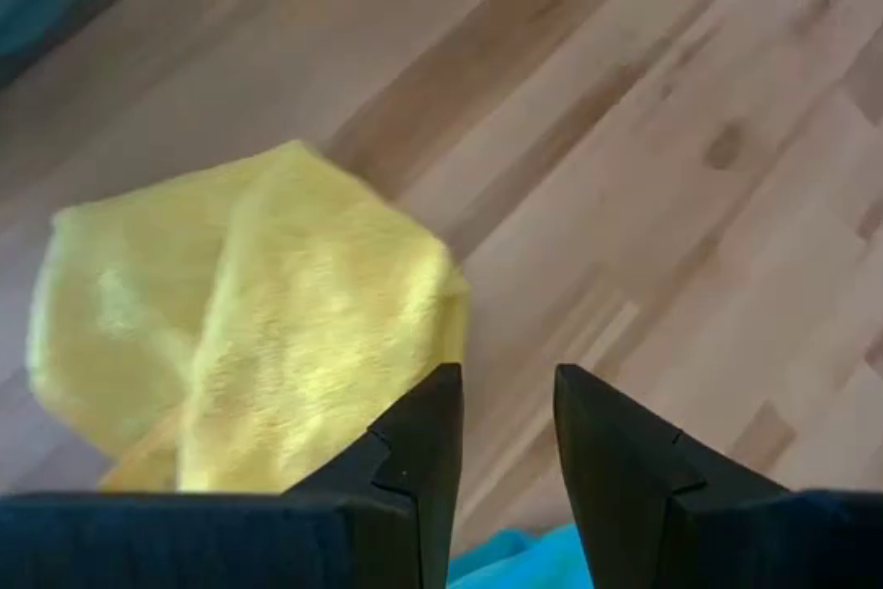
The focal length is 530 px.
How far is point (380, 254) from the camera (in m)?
0.224
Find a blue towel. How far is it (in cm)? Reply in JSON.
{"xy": [519, 562], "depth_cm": 24.3}
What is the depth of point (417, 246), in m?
0.234
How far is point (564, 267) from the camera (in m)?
0.276
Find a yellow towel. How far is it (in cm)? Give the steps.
Position in the image: (251, 300)
Edge pixels: (37, 391), (453, 267)
Span in the image = sqrt((453 - 37)^2 + (391 - 267)^2) = 434 px
Real span ≈ 17.0 cm
Distance from the camera = focal length * real span / span in the image = 530 * 17.0 / 434 = 20.8 cm
